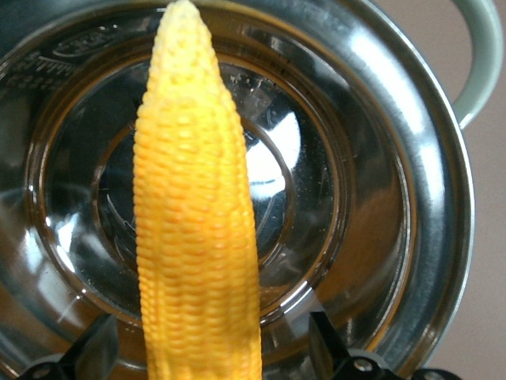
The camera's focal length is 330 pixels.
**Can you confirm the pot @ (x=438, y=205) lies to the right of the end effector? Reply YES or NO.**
YES

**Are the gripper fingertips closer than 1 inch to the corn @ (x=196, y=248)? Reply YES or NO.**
NO

